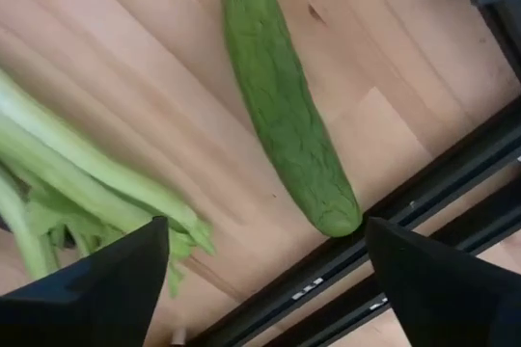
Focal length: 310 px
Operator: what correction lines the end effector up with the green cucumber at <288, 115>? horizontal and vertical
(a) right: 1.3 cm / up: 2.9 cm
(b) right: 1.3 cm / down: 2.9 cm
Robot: a
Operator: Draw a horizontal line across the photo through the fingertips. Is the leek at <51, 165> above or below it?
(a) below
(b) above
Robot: b
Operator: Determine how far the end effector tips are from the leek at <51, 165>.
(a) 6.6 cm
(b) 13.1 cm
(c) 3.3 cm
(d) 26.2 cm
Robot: b
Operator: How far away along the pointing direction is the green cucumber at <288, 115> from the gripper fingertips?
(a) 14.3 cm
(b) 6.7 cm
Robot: b
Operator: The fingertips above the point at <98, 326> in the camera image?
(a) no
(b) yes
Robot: b
